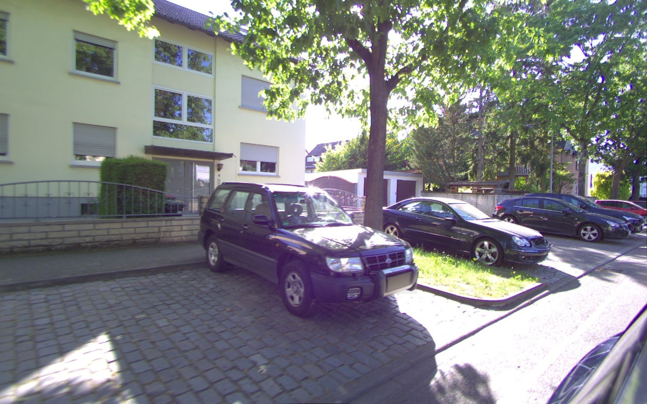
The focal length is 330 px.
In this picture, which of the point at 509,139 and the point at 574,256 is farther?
the point at 509,139

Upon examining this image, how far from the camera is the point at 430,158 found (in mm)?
21250

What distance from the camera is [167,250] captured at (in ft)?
23.4

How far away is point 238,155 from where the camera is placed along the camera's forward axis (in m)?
14.3

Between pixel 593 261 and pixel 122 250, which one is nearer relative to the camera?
pixel 122 250

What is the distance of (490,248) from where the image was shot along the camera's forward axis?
7336mm

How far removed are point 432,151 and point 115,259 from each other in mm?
18877

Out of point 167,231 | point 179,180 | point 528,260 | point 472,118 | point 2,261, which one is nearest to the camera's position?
point 2,261

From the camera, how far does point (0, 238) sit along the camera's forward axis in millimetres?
6042

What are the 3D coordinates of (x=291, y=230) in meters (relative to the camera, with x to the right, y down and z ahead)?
(-0.36, 0.41, 4.39)

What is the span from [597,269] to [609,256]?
2.31 meters

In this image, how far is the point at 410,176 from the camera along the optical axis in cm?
2220

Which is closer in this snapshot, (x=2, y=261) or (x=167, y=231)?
(x=2, y=261)

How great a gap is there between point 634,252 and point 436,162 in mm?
12540

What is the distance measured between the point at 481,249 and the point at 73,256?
8306mm

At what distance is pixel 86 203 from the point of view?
35.8 feet

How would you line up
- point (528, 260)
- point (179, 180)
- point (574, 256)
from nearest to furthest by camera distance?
point (528, 260), point (574, 256), point (179, 180)

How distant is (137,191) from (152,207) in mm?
473

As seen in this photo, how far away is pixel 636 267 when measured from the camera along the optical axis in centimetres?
753

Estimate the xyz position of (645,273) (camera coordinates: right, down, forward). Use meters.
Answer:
(6.76, 1.51, 6.93)

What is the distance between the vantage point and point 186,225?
8142 mm

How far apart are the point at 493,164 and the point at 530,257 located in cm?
2113

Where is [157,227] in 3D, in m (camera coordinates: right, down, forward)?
(-3.73, 0.66, 7.75)
